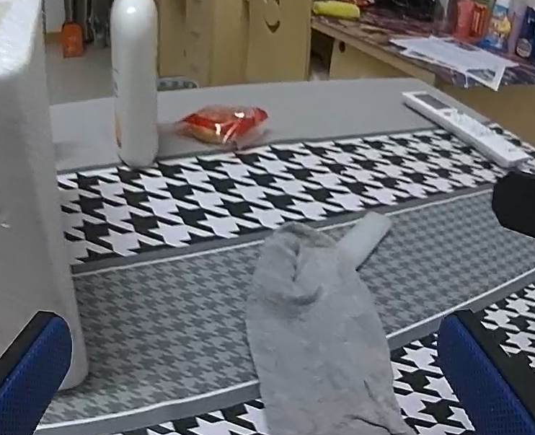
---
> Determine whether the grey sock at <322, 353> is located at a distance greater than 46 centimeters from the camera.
nope
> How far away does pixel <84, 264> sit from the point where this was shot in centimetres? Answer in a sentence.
The scene depth at pixel <84, 264> is 24.9 centimeters.
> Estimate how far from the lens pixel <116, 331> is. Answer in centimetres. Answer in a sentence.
Pixel <116, 331> has a depth from the camera of 21.4 centimeters.
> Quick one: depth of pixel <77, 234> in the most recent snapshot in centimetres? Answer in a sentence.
Pixel <77, 234> in the most recent snapshot sits 27.1 centimeters from the camera.
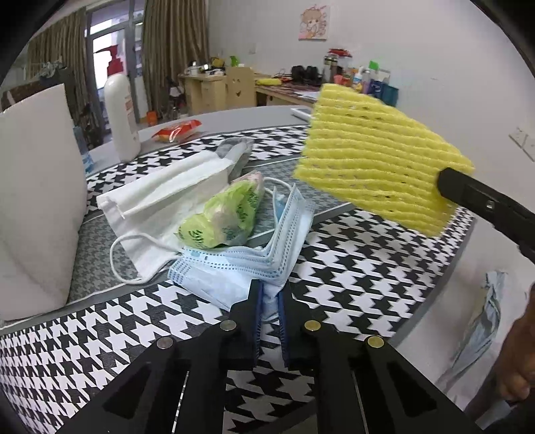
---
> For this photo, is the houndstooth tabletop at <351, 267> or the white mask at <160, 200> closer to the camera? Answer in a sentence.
Looking at the houndstooth tabletop at <351, 267> and the white mask at <160, 200>, the camera sits closer to the white mask.
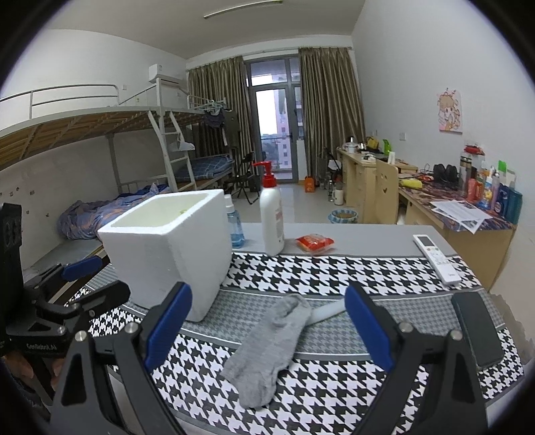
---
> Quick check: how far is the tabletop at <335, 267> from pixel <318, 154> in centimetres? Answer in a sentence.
Between the tabletop at <335, 267> and pixel <318, 154>, the distance is 331.1 centimeters.
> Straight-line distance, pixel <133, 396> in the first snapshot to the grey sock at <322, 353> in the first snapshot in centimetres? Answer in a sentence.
The Euclidean distance from pixel <133, 396> in the first snapshot to the grey sock at <322, 353> in the first snapshot measures 9.1 centimeters.
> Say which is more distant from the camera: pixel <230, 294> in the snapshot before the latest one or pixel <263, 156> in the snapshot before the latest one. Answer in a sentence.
Between pixel <230, 294> in the snapshot before the latest one and pixel <263, 156> in the snapshot before the latest one, the greater distance from the camera belongs to pixel <263, 156> in the snapshot before the latest one.
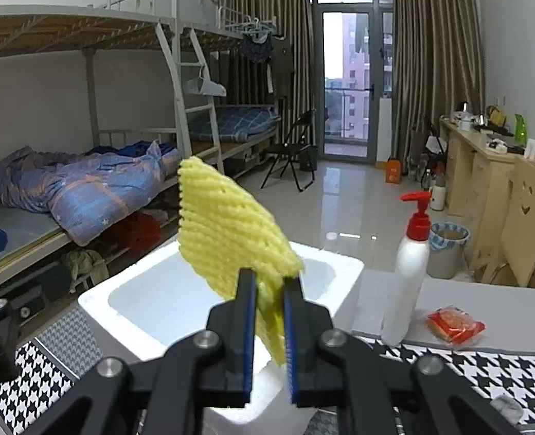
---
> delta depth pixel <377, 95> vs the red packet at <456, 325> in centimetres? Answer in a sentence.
With the red packet at <456, 325> set to zero depth, pixel <377, 95> sits at 291.6 centimeters.
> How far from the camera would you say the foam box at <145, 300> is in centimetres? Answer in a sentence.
The distance from the camera to the foam box at <145, 300> is 24.4 centimeters.
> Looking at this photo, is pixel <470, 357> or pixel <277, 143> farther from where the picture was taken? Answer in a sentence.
In terms of distance to the camera, between pixel <470, 357> and pixel <277, 143> the larger belongs to pixel <277, 143>.
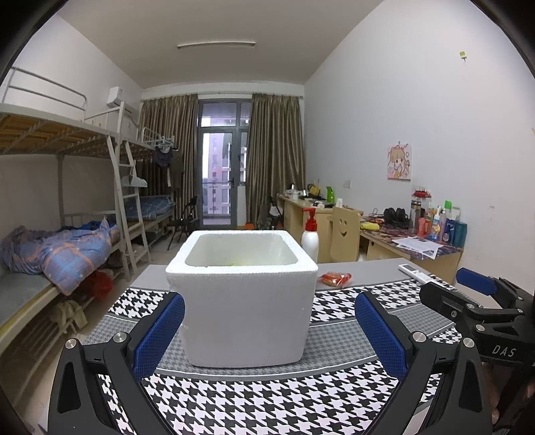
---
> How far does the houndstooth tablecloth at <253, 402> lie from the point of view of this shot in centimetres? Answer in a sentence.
The houndstooth tablecloth at <253, 402> appears at a camera distance of 18.1 centimeters.
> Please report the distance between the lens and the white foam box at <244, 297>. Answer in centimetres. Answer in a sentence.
The white foam box at <244, 297> appears at a camera distance of 20.5 centimeters.
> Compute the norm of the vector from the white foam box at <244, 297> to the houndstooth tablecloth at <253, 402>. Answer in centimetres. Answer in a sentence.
From the white foam box at <244, 297> to the houndstooth tablecloth at <253, 402> it is 13.4 centimeters.
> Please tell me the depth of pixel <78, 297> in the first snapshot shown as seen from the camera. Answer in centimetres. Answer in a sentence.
The estimated depth of pixel <78, 297> in the first snapshot shown from the camera is 22.8 centimeters.
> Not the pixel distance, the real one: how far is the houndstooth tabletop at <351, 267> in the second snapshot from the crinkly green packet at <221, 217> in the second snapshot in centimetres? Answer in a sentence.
Measured point to point, the houndstooth tabletop at <351, 267> in the second snapshot and the crinkly green packet at <221, 217> in the second snapshot are 10.4 centimeters apart.
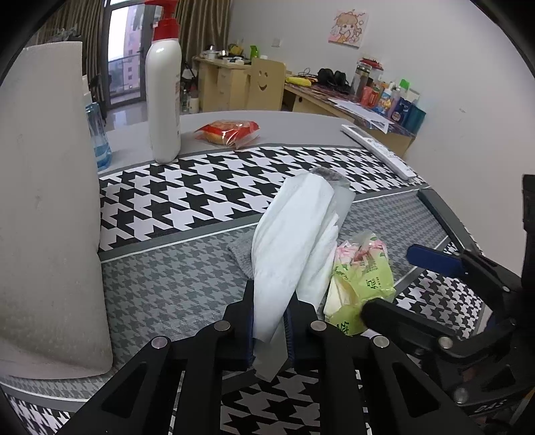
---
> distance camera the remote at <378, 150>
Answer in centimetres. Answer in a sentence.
From the viewpoint of this photo, the remote at <378, 150> is 30.8 centimeters away.
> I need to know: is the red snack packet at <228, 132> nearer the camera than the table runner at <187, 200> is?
nope
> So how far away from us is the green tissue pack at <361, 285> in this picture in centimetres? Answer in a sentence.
The estimated depth of the green tissue pack at <361, 285> from the camera is 10.3 centimeters.
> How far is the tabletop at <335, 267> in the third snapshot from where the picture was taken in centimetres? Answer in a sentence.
Measured from the camera, the tabletop at <335, 267> in the third snapshot is 35.9 centimeters away.
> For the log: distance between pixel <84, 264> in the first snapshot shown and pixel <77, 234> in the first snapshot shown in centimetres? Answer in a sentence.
The Euclidean distance from pixel <84, 264> in the first snapshot shown to pixel <77, 234> in the first snapshot shown measures 3.1 centimeters.
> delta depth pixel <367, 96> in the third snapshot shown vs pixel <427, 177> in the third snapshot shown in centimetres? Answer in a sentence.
Relative to pixel <427, 177> in the third snapshot shown, pixel <367, 96> in the third snapshot shown is further back by 150.9 centimeters.
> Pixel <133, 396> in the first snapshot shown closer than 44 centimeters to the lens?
yep
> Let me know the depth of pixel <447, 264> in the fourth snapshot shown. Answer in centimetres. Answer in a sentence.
The scene depth at pixel <447, 264> in the fourth snapshot shown is 146.5 centimeters.
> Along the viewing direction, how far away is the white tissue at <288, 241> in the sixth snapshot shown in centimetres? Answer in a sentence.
The image puts the white tissue at <288, 241> in the sixth snapshot shown at a depth of 10.5 centimeters.
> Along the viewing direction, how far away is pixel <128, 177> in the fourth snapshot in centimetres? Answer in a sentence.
The range from the camera to pixel <128, 177> in the fourth snapshot is 137.6 centimeters.
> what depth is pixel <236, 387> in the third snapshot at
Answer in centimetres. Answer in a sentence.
Pixel <236, 387> in the third snapshot appears at a camera distance of 17.1 centimeters.
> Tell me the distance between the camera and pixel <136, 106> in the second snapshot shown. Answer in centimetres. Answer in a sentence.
The depth of pixel <136, 106> in the second snapshot shown is 232.6 centimeters.
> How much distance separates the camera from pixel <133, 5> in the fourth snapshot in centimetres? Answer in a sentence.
The camera sees pixel <133, 5> in the fourth snapshot at a depth of 216.0 centimeters.
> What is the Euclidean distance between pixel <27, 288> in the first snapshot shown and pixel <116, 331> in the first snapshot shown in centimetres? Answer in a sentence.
Pixel <27, 288> in the first snapshot shown and pixel <116, 331> in the first snapshot shown sit about 8.4 centimeters from each other.
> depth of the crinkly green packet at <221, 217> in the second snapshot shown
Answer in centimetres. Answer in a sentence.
The scene depth at the crinkly green packet at <221, 217> in the second snapshot shown is 13.2 centimeters.
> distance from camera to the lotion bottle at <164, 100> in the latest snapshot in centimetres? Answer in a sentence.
The depth of the lotion bottle at <164, 100> in the latest snapshot is 14.4 centimeters.
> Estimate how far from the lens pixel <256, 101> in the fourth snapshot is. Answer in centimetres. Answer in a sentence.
The image puts pixel <256, 101> in the fourth snapshot at a depth of 361.0 centimeters.
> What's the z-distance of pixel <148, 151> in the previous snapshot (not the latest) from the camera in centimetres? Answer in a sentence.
The image puts pixel <148, 151> in the previous snapshot (not the latest) at a depth of 230.5 centimeters.
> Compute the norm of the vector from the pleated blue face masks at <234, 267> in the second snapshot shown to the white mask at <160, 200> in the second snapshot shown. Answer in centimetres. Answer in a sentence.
The distance from the pleated blue face masks at <234, 267> in the second snapshot shown to the white mask at <160, 200> in the second snapshot shown is 7.0 centimeters.
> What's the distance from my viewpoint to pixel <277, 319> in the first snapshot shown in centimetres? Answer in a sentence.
The depth of pixel <277, 319> in the first snapshot shown is 22.6 centimeters.
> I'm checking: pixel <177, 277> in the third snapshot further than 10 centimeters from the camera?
yep
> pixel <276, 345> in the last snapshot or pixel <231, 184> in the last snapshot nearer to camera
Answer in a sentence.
Between pixel <231, 184> in the last snapshot and pixel <276, 345> in the last snapshot, the nearer to the camera turns out to be pixel <276, 345> in the last snapshot.
